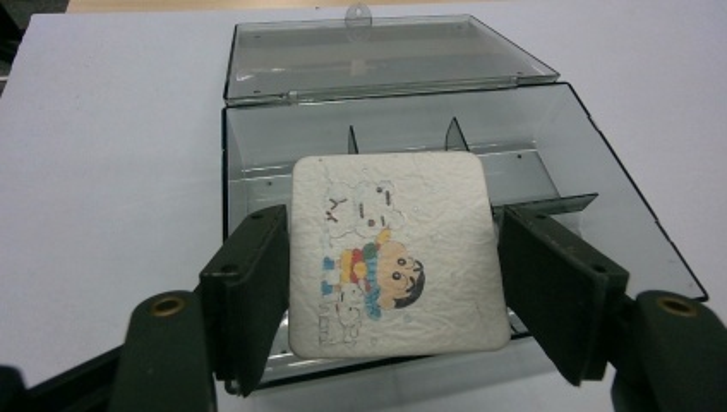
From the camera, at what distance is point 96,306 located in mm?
166

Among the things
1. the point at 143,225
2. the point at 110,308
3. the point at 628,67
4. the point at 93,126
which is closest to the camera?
the point at 110,308

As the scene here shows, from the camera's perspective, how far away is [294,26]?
27.4 centimetres

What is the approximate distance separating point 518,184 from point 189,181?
188 millimetres

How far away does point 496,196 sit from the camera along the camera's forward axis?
0.214 m

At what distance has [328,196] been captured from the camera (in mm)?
99

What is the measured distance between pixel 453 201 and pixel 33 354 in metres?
0.182

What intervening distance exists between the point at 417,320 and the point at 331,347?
0.069ft

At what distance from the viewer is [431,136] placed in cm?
21.8

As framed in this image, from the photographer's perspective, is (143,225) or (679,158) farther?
(679,158)

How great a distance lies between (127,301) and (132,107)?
123 mm

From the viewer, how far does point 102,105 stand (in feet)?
0.734

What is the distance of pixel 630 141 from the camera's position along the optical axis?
25.5cm

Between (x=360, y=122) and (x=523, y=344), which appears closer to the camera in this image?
(x=523, y=344)

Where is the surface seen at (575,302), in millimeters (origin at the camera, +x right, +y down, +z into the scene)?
(40, 18, 70)

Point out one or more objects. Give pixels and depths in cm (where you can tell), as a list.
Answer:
- clear plastic compartment box [429, 136]
- square white coaster [395, 249]: 9.4 cm

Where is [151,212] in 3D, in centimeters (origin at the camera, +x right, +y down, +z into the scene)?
(-11.0, 0.3, 19.2)

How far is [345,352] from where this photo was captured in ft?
0.280
